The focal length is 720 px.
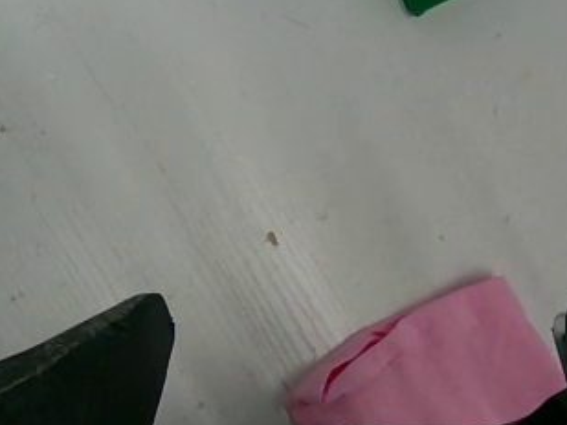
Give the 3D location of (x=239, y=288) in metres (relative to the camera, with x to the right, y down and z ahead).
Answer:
(-0.018, 0.034, 0.323)

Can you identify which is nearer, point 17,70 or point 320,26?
point 17,70

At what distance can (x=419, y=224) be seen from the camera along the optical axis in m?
0.38

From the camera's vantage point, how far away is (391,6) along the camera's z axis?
0.39 meters

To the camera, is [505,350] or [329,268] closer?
[329,268]

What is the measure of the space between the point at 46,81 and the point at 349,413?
19.5 cm

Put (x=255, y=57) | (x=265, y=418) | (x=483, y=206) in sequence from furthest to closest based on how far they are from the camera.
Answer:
(x=483, y=206) > (x=255, y=57) > (x=265, y=418)

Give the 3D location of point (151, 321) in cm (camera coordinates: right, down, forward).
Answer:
(-2.6, 2.2, 14.7)

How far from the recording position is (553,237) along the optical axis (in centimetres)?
42.5

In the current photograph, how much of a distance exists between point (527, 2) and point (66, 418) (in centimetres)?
41.5

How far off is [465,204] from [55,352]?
0.31 meters

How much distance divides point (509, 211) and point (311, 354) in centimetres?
15.5

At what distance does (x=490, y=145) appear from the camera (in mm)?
410

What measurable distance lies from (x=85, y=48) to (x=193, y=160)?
0.203ft

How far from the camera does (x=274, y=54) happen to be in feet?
1.15

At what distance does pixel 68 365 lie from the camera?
11.2 centimetres

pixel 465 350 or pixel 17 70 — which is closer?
pixel 17 70

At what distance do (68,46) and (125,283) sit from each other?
97mm

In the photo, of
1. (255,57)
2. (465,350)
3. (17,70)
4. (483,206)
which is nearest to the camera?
(17,70)

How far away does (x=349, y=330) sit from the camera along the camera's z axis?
34.7 cm

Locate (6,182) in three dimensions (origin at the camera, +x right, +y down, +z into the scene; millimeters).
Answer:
(-102, -11, 285)

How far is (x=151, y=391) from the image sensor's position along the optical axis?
14.7cm

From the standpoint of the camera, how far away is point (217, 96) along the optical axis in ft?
1.09
